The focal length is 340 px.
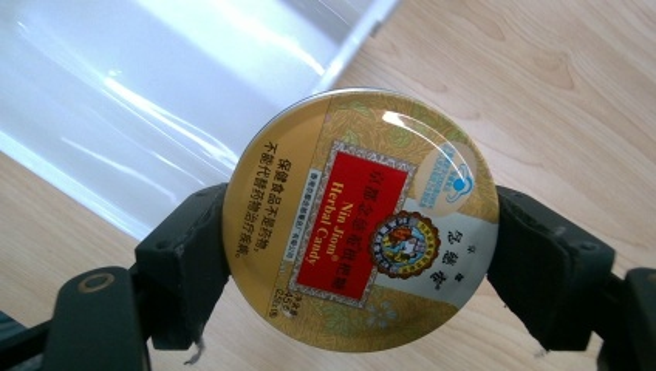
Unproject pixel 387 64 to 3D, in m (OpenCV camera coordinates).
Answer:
(0.045, -0.091, 0.253)

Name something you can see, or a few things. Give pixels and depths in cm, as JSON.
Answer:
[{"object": "candy tin", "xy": [359, 221], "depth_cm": 8.2}]

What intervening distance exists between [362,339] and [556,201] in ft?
0.815

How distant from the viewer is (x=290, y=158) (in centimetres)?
7.9

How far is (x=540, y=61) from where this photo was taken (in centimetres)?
25.5

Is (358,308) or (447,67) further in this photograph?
(447,67)

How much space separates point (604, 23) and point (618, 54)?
0.026 m

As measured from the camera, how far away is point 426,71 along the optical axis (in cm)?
25.4

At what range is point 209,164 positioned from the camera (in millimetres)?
253

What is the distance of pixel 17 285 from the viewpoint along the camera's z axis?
0.847 ft

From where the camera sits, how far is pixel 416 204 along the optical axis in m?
0.081

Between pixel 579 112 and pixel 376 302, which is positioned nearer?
pixel 376 302

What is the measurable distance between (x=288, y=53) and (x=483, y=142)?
0.163 meters

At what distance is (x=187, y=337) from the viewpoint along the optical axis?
7.0 cm

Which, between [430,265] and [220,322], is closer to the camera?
[430,265]

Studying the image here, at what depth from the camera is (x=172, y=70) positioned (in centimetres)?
24.6

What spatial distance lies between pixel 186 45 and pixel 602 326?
272mm

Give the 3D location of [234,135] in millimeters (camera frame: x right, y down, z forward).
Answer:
(-69, -37, 251)
